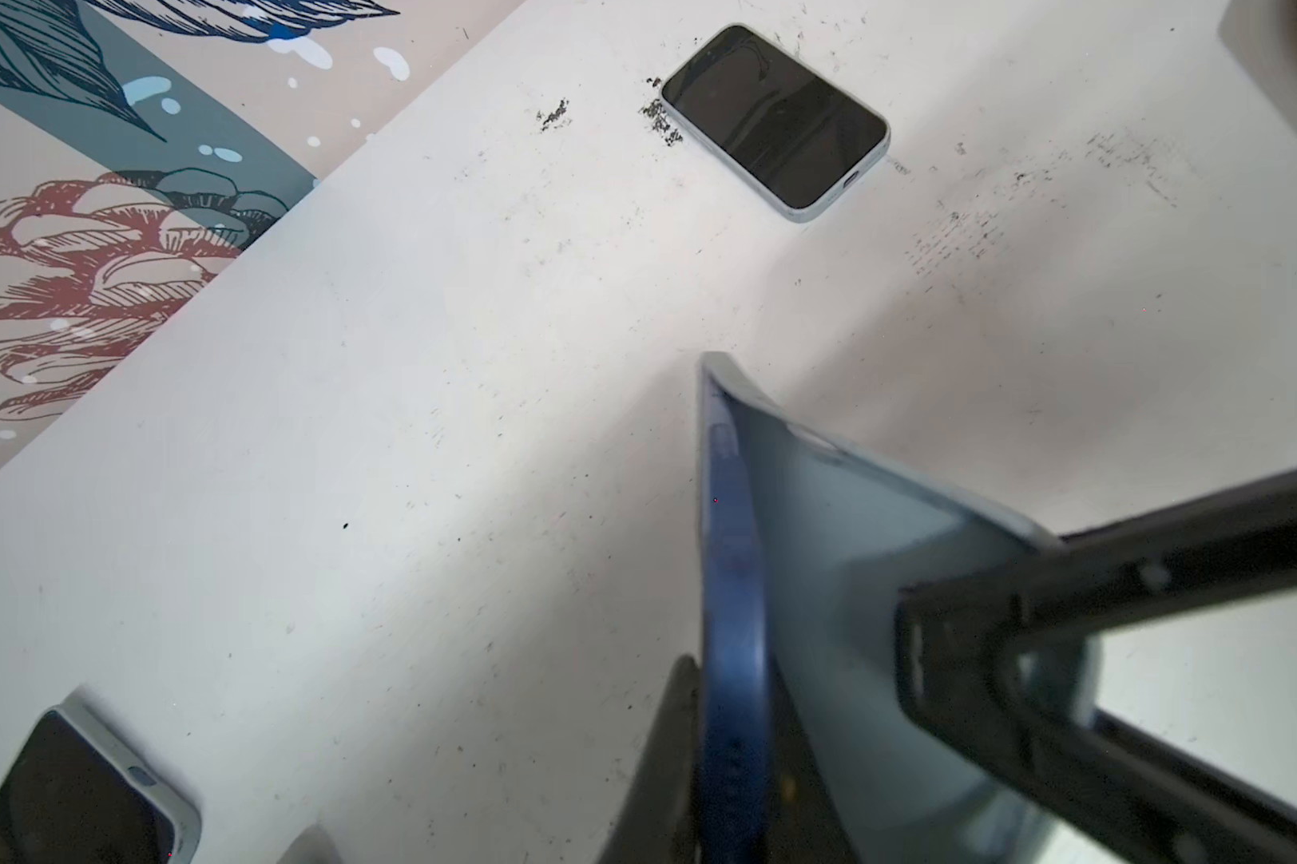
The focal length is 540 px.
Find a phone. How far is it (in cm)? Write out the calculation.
Pixel: (796, 136)
Edges: (732, 166), (813, 72)
Span in the image = sqrt((813 - 732)^2 + (166 - 72)^2) = 124 px
True span ≈ 7.4 cm
Depth = focal length * true span / span in the image = 540 * 7.4 / 124 = 32.2 cm
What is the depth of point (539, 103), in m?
0.41
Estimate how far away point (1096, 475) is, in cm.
21.7
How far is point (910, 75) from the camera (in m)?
0.32
